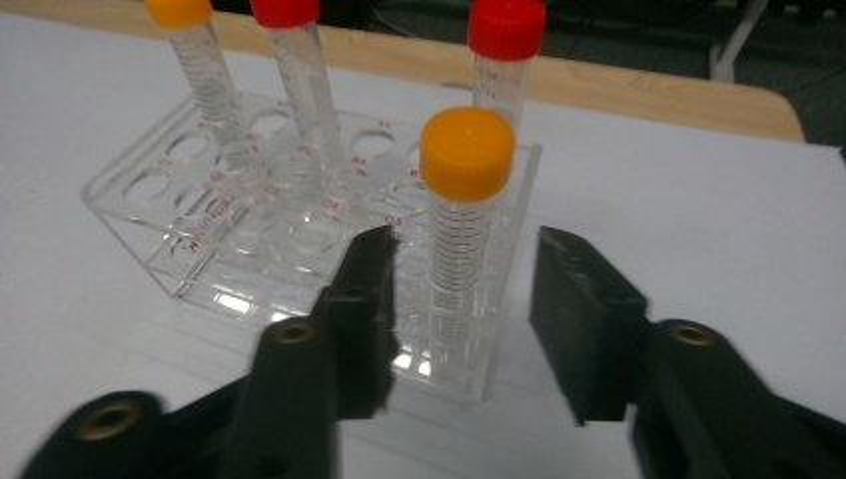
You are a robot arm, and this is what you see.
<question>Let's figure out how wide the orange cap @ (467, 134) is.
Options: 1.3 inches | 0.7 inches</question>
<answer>0.7 inches</answer>
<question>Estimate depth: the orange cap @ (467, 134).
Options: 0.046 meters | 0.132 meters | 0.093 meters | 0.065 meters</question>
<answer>0.093 meters</answer>
